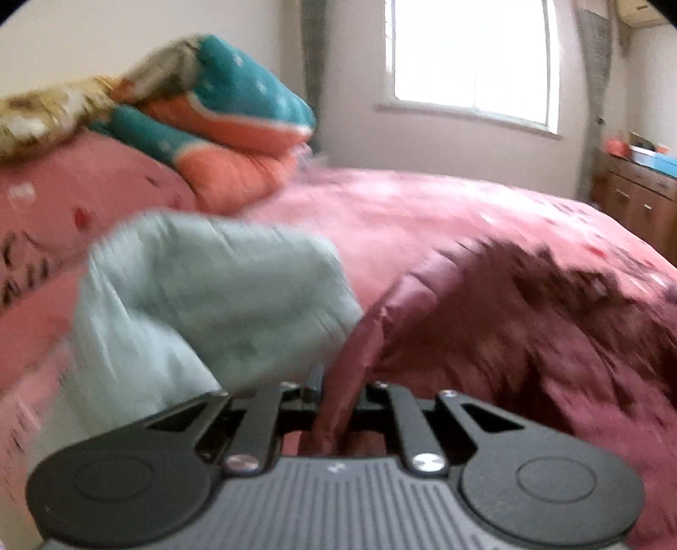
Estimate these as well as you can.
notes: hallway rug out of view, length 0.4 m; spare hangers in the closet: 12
Would you say the point at <294, 76> is behind the pink bedspread @ <423, 212>, depth-wise, from the camera's view? -> yes
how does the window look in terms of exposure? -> it's blown out to almost pure white by the bright light coming in.
What's the distance to the point at <160, 154> from the camera position (feet)? -> 1.8 ft
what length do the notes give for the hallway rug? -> 0.4 m
If I'm looking through this camera, how far away is the pale green garment @ <203, 305> (feet)? -> 0.9 ft
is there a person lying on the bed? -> no, there's nobody on the bed.
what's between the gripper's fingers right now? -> it's at the edge of a dark red, puffy piece of clothing.
